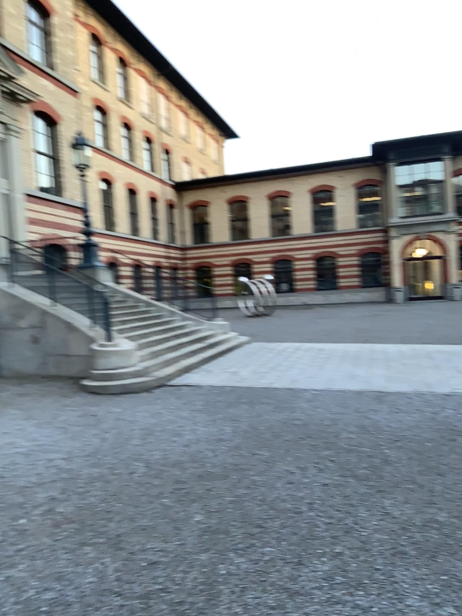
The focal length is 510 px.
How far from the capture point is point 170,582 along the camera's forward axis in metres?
2.79

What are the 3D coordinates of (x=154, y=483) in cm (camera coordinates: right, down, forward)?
(-62, 148, 416)

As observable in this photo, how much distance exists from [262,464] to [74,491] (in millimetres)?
1591

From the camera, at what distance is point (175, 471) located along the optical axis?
4.42 m

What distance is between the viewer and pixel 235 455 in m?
4.82

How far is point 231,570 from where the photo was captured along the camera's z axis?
2877 millimetres

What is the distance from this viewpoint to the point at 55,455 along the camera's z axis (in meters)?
4.94

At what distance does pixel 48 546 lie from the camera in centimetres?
318

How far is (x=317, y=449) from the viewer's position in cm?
488

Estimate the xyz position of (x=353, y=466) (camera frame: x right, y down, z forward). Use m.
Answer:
(1.06, 1.42, 4.41)

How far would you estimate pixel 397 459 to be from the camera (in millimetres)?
4543

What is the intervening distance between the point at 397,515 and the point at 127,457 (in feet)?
8.17

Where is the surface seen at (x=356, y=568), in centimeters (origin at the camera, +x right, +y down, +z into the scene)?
(70, 147, 283)

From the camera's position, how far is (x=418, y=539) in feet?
10.3
